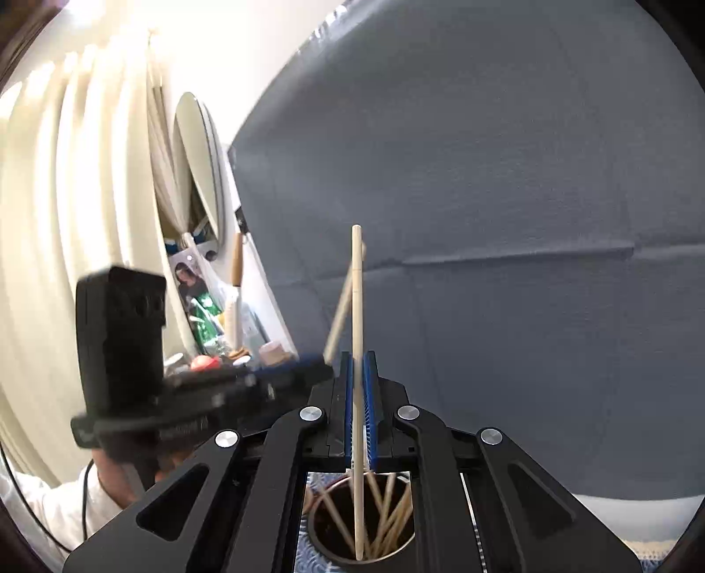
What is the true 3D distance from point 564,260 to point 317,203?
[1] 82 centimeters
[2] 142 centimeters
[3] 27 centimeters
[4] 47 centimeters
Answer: [3]
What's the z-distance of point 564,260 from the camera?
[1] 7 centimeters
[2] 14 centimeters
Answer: [2]
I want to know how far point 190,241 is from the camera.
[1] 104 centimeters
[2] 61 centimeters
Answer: [1]
